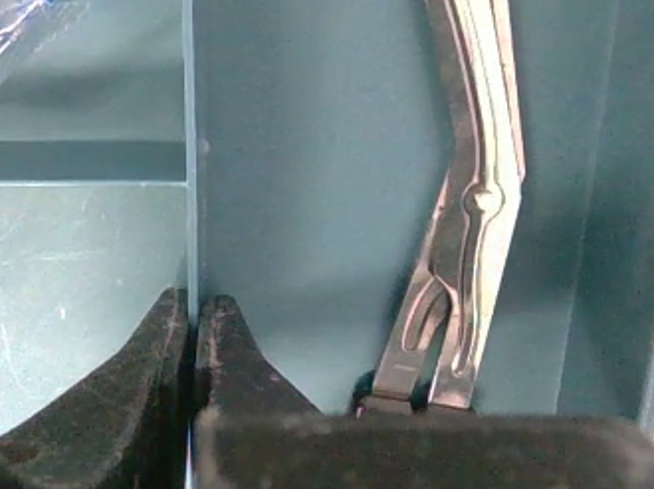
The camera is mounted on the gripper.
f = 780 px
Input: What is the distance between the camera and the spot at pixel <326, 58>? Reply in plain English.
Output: Looks like 0.136 metres.
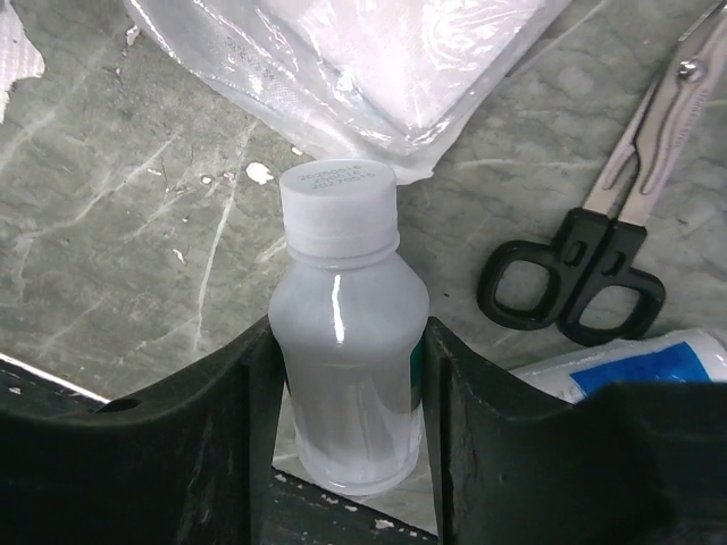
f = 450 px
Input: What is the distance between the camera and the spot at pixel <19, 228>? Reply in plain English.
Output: Looks like 0.164 metres.
